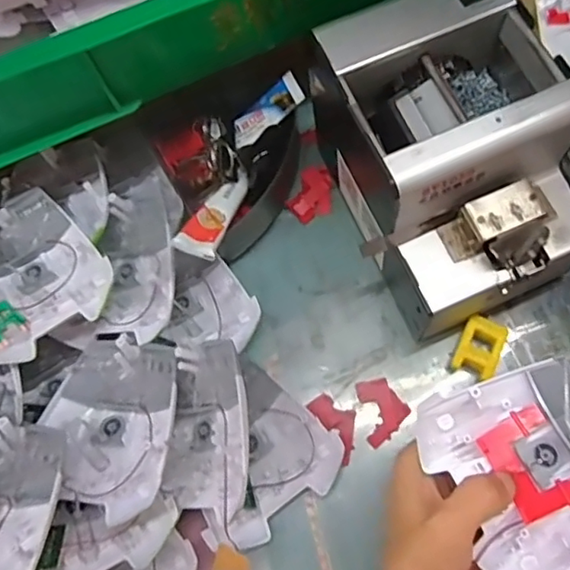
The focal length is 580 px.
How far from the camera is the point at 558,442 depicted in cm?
29.1

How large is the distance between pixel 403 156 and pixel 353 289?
0.502 ft

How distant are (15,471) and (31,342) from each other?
81mm

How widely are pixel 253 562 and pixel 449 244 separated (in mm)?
240

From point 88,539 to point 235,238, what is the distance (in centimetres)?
22.1

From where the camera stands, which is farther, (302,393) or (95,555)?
(302,393)

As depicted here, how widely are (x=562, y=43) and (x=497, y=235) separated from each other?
0.249m

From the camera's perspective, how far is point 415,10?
0.343 m

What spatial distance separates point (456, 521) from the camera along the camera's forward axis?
26.9 cm

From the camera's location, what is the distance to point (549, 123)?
31.2 centimetres

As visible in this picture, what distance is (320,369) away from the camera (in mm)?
429

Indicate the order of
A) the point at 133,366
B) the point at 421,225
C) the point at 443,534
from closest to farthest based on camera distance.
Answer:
1. the point at 443,534
2. the point at 421,225
3. the point at 133,366

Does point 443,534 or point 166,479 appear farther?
point 166,479

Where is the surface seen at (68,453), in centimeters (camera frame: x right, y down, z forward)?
(-13.1, 10.2, 37.3)

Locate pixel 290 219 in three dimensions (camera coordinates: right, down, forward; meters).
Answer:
(0.005, -0.053, 0.468)

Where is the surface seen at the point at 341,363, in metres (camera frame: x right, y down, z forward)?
(0.042, 0.057, 0.429)

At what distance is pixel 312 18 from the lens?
381 mm

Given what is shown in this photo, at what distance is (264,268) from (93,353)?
13.6 centimetres

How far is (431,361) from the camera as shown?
42.2 centimetres

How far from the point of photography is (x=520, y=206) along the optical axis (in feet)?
1.108

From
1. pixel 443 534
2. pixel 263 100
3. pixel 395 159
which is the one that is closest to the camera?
pixel 443 534

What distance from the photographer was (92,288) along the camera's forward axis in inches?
15.73
